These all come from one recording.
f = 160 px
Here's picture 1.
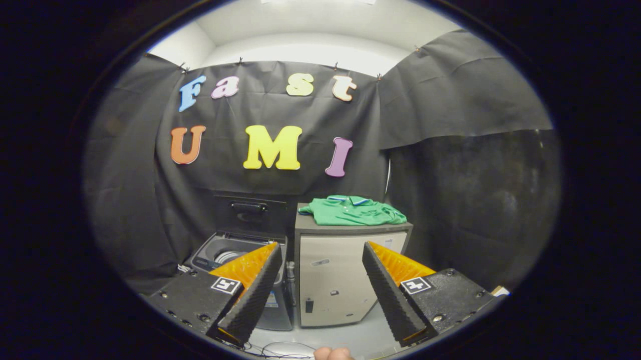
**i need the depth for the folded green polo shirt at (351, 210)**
around 0.582 m

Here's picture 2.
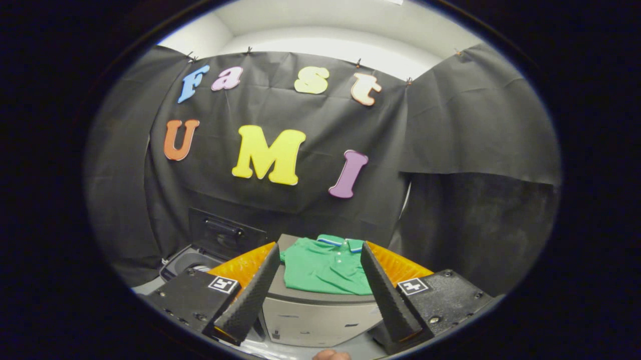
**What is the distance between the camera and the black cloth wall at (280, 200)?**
around 0.823 m

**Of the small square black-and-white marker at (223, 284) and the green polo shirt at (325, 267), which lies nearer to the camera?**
the small square black-and-white marker

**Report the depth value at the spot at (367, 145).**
around 0.836 m

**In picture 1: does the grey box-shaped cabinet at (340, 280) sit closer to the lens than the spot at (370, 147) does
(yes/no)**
yes

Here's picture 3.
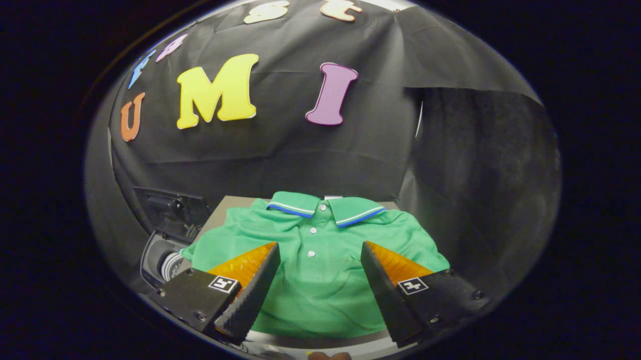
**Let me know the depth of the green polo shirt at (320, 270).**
around 0.152 m

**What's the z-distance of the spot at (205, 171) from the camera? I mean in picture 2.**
around 0.748 m

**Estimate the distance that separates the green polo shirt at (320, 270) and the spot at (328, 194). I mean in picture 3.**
around 0.564 m

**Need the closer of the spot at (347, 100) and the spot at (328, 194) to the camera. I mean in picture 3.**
the spot at (347, 100)

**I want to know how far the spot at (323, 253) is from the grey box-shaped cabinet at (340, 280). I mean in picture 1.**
around 0.163 m

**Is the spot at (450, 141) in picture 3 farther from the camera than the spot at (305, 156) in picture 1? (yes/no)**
no

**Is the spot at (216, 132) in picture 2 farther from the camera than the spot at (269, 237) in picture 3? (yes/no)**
yes

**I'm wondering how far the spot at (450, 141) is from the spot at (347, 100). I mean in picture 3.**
around 0.399 m

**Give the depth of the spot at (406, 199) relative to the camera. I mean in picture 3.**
around 0.609 m

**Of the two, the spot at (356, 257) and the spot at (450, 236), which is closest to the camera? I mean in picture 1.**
the spot at (356, 257)

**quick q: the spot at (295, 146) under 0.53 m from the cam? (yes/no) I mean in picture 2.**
no

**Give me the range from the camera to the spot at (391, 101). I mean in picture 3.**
around 0.496 m

